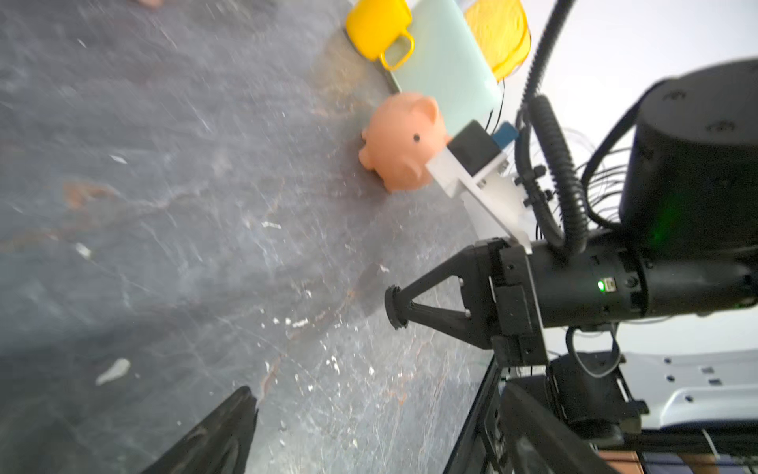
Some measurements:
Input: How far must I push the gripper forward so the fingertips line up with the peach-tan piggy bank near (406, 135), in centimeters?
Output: 25.2
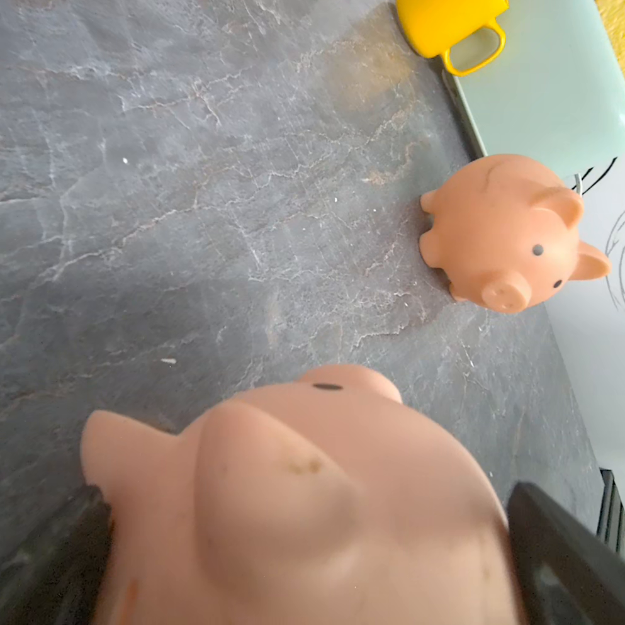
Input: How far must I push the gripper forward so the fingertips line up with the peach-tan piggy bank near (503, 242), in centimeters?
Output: 19.8
